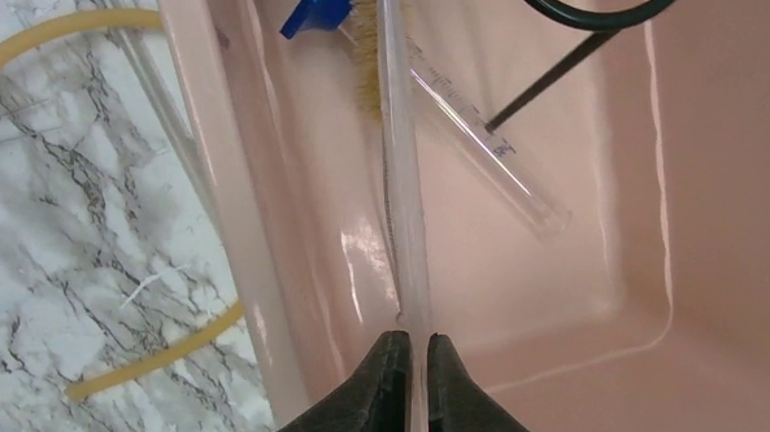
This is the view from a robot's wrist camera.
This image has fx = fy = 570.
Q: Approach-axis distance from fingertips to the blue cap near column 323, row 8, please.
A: roughly 15.0 cm
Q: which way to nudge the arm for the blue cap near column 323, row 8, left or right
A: left
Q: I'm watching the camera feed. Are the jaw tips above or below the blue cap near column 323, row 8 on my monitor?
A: below
